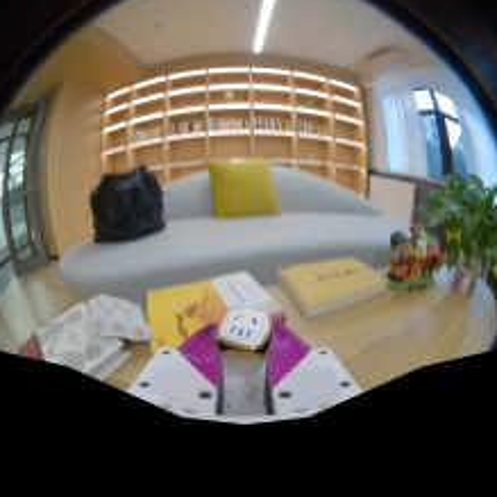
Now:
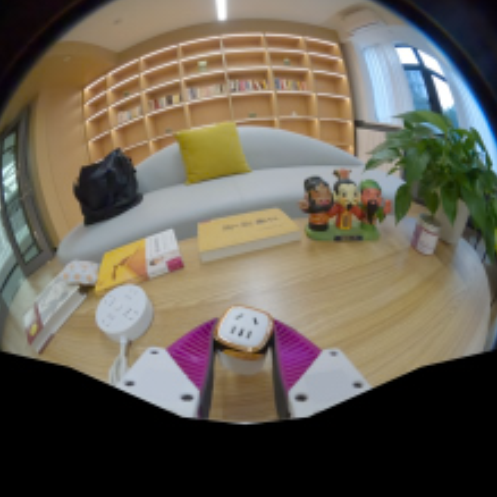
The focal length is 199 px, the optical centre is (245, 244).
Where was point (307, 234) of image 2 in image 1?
[388, 285]
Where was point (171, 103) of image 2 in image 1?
[192, 130]
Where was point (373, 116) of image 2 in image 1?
[385, 165]
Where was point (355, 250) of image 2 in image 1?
[424, 298]
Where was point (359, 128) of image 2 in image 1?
[372, 176]
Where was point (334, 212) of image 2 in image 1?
[409, 264]
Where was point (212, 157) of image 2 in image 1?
[245, 194]
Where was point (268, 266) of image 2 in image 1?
[374, 318]
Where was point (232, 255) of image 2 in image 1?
[335, 308]
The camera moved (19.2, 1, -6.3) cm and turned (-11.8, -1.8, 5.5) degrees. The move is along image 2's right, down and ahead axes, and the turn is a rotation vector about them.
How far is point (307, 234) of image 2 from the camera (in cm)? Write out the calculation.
Same point in image 1: (388, 285)
Lens distortion: too large to triangulate
Estimated depth ≈ 39.7 cm
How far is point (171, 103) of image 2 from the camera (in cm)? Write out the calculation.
Same point in image 1: (192, 130)
Lens distortion: too large to triangulate
Estimated depth ≈ 199.3 cm
